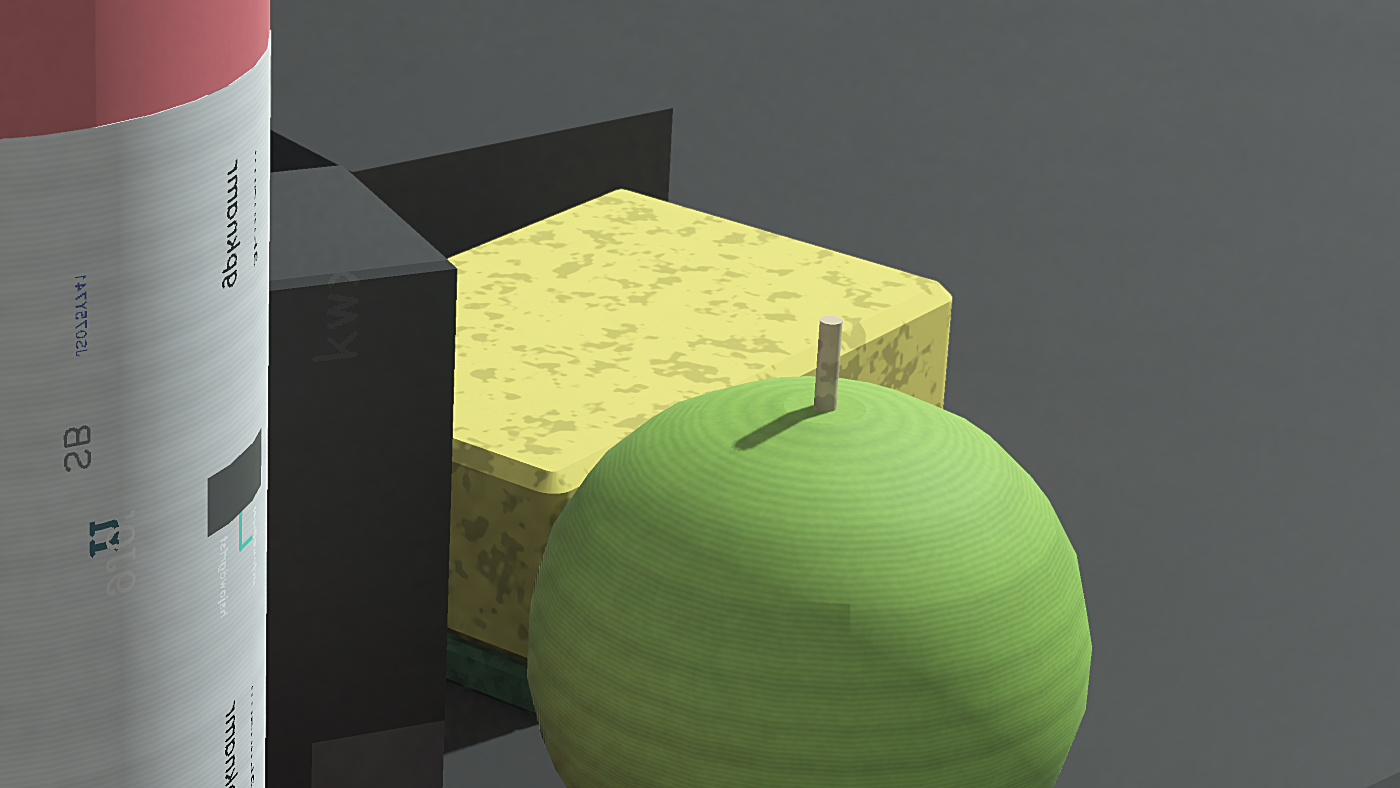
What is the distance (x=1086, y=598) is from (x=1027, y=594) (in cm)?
10.3

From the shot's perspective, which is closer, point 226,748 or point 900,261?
point 226,748

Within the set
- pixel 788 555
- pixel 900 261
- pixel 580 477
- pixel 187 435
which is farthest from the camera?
pixel 900 261

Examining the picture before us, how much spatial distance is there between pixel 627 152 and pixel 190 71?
26.8 centimetres

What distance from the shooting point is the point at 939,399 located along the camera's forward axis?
517mm

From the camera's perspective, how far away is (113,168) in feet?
0.998

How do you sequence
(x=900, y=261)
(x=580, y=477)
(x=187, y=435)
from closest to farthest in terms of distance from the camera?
(x=187, y=435), (x=580, y=477), (x=900, y=261)

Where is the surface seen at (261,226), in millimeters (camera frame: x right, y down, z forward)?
(-38, -15, 327)

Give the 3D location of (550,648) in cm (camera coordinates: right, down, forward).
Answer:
(-1.6, 2.7, 40.2)

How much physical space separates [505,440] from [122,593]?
139 mm

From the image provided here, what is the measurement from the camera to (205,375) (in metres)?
0.320

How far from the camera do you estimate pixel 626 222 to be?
0.528 m

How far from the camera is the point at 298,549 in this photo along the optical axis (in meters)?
0.403

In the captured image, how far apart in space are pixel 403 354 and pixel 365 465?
1.3 cm

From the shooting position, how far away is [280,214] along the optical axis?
1.343ft

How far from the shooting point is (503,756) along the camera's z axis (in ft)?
1.472

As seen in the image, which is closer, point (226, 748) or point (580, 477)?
point (226, 748)

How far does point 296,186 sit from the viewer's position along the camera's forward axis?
418 millimetres

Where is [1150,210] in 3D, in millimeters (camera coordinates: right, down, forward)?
(77, -31, 642)

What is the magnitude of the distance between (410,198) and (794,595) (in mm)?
179

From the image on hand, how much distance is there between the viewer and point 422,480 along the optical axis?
0.407m
